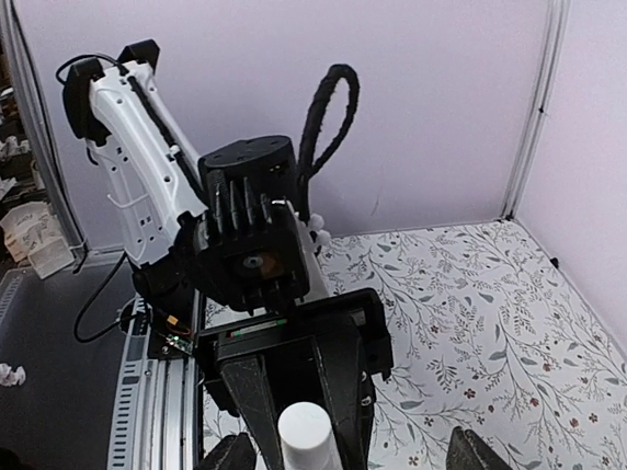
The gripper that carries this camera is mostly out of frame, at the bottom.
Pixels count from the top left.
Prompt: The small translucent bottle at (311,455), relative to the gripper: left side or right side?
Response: left

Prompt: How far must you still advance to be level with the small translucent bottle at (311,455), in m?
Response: 0.006 m

